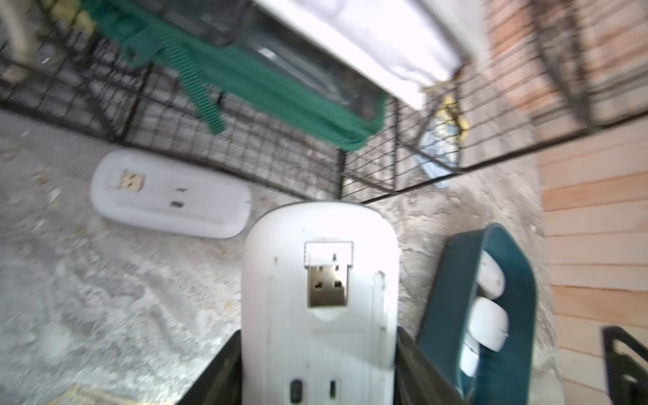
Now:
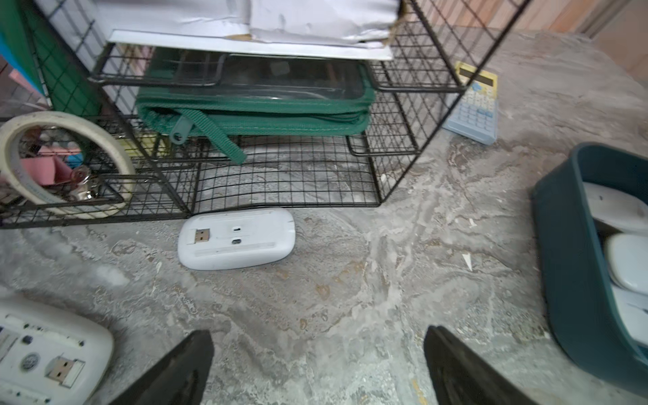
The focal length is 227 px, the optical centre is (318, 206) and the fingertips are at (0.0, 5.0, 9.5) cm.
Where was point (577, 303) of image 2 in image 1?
[440, 338]
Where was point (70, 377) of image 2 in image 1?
out of view
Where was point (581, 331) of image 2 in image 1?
[434, 357]
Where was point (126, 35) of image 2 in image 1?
out of view
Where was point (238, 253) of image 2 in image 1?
[176, 218]
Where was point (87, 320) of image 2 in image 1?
out of view
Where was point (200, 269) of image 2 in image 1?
[119, 219]
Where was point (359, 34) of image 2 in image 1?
[407, 72]
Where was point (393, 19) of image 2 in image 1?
[445, 78]
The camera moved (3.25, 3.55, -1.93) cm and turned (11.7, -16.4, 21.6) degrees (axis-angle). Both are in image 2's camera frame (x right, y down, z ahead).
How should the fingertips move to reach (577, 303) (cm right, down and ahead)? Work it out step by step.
Match in image 1: (440, 338)
Lens distortion: small, but non-square pixels can throw off triangulation
Depth ≈ 20.3 cm
Right of the camera ≈ 23.3 cm
Down from the camera ≈ 8.2 cm
Offset = (right, down, depth) - fingertips = (23.3, 8.2, 20.3) - (0.0, 5.0, 9.5) = (23.3, 3.2, 10.8) cm
Is that point where the fingertips would close? no
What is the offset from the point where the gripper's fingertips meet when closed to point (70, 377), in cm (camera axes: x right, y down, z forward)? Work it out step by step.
Match in image 1: out of view, so can't triangulate
Depth ≈ 15.8 cm
Right of the camera ≈ -17.4 cm
Down from the camera ≈ 11.2 cm
Offset = (right, down, depth) - fingertips = (-17.4, 11.2, 15.8) - (0.0, 5.0, 9.5) = (-17.4, 6.2, 6.3) cm
Is that point where the fingertips would close? no
